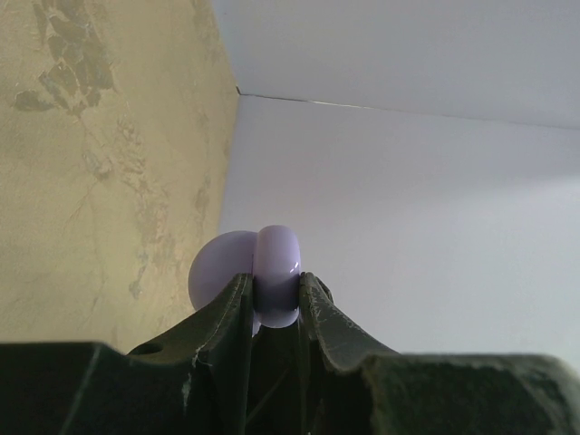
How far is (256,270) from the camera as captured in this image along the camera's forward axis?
0.468 ft

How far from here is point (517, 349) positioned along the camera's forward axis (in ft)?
2.580

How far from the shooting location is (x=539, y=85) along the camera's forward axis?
73.3 cm

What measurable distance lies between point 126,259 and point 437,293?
2.192ft

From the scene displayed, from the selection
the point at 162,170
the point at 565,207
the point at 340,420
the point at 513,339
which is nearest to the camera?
the point at 340,420

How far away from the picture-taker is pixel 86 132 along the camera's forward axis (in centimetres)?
29.6

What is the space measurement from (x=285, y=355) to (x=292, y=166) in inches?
27.95

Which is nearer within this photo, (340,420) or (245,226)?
(340,420)

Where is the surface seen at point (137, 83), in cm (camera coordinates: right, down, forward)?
(-16.6, -14.4, 36.9)

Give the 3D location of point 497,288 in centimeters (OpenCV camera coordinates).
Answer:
(46.8, 15.7, 80.8)

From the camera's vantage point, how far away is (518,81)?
72.7 cm

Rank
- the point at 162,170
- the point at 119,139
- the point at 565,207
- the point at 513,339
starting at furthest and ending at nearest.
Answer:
the point at 565,207, the point at 513,339, the point at 162,170, the point at 119,139

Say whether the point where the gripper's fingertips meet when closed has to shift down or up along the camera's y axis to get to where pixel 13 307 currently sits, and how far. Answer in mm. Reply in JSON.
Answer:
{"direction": "down", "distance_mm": 35}

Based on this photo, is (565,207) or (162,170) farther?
(565,207)

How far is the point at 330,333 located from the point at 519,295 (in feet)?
2.945

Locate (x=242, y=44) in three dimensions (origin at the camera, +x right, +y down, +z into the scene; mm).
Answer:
(-105, -353, 703)

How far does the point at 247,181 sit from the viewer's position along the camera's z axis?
842mm

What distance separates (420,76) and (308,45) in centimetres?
25.2

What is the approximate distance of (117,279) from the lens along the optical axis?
1.232 feet

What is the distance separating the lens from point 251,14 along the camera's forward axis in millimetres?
624

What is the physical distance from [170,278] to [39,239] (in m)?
0.289

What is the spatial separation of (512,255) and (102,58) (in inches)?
34.84

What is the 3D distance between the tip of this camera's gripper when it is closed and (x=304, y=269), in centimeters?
66.0

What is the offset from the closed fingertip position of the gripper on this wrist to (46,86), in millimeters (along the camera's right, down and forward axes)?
(-167, -119, 97)

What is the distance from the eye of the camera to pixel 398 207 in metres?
0.836

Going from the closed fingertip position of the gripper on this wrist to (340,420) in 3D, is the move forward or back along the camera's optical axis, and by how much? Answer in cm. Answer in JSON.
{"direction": "back", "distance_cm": 10.4}

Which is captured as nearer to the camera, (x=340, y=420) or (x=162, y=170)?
(x=340, y=420)
